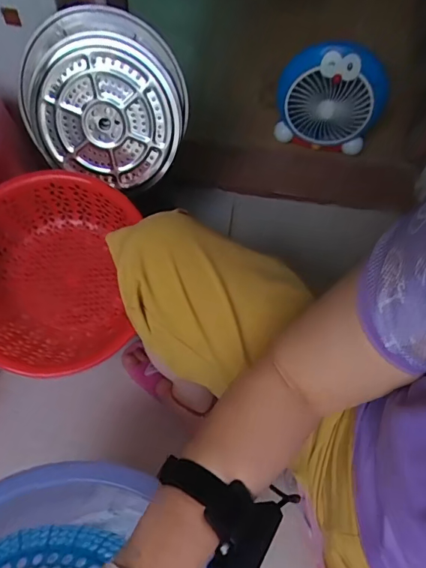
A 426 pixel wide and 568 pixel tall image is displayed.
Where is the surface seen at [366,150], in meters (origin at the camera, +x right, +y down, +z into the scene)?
(0.377, -0.327, 1.051)

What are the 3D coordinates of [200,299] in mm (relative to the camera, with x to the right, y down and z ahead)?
(-13, 16, 454)

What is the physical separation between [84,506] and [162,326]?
0.197 metres

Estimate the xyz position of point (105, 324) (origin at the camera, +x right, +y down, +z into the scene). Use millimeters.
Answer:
(-182, 69, 724)

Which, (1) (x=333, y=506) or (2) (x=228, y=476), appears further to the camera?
(1) (x=333, y=506)

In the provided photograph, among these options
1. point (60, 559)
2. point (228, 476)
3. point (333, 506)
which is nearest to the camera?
point (228, 476)

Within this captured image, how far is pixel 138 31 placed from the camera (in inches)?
26.36

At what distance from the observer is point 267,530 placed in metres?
0.352

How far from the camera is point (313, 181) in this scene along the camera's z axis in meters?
1.112

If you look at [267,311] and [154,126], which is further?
[154,126]

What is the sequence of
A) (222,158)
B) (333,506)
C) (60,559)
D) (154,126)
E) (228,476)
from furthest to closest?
(222,158) → (154,126) → (333,506) → (60,559) → (228,476)

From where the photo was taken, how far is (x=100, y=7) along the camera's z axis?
66.6 centimetres

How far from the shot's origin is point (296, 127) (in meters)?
1.044

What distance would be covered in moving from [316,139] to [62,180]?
63.8cm

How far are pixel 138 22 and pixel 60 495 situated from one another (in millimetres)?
660

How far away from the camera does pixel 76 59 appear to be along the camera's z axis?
68.8 cm

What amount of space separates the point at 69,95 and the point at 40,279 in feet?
1.017

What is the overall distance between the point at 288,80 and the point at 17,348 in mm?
778

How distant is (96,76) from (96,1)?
0.405 feet

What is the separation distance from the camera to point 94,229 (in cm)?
74.1

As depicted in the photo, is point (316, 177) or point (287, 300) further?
point (316, 177)

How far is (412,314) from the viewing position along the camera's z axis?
0.242 meters

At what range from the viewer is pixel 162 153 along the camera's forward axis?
763 mm
